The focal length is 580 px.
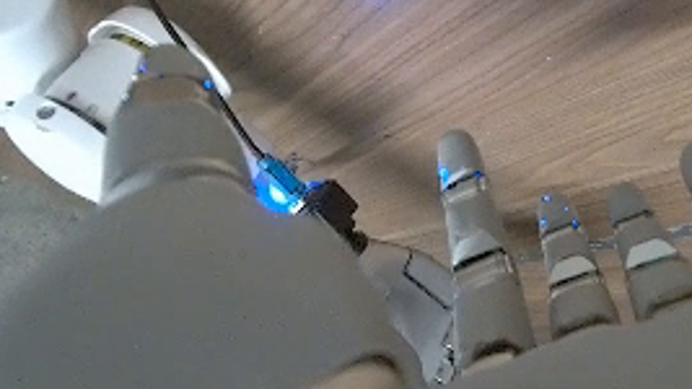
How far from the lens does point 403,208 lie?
1.776 feet

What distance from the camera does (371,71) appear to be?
37.2cm

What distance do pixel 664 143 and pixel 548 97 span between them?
7.8 centimetres

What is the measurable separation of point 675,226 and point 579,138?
4.77 inches

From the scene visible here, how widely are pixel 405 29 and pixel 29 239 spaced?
0.839 metres

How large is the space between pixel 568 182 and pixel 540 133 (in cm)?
5.8

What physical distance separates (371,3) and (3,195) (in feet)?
2.762

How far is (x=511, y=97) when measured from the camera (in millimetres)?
337

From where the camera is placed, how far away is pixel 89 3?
1.499 feet

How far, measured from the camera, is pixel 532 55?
30.0 cm

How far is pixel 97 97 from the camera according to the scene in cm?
33.6

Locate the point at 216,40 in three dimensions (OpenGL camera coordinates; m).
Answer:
(-0.079, 0.093, -0.411)

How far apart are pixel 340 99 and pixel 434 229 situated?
0.630 ft

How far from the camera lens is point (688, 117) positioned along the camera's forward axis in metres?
0.288

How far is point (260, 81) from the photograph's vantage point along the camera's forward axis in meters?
0.435

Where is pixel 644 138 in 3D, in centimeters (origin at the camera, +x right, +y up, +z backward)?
(18.1, 3.2, -32.0)

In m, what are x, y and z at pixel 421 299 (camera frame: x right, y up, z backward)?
(0.051, -0.063, -0.378)

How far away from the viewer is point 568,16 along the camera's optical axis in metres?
0.265
